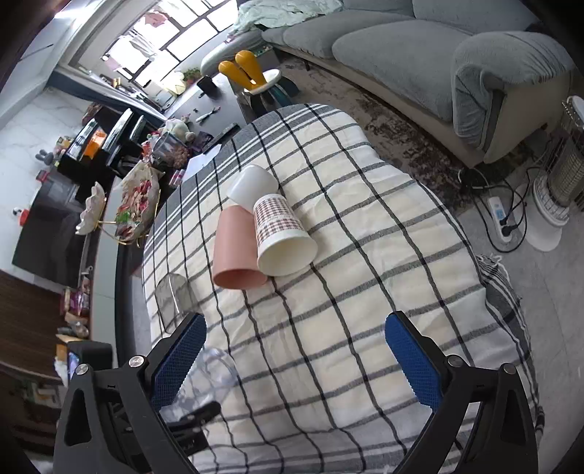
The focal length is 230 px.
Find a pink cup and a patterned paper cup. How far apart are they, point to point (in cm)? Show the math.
Pink cup: pixel (236, 239), depth ≈ 27.9 cm
Patterned paper cup: pixel (287, 249), depth ≈ 25.4 cm
Difference in the image plane ≈ 6.7 cm
Depth difference = 27.9 − 25.4 = 2.5 cm
Total distance = √(difference in the image plane² + depth difference²) = √(6.7² + 2.5²) = 7.2 cm
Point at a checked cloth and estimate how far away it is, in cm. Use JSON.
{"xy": [321, 397], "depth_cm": 22.4}
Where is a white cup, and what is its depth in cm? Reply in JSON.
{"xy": [254, 181], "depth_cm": 30.4}
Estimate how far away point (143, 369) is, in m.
0.062
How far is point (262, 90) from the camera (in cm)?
105.5
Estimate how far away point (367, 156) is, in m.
0.298
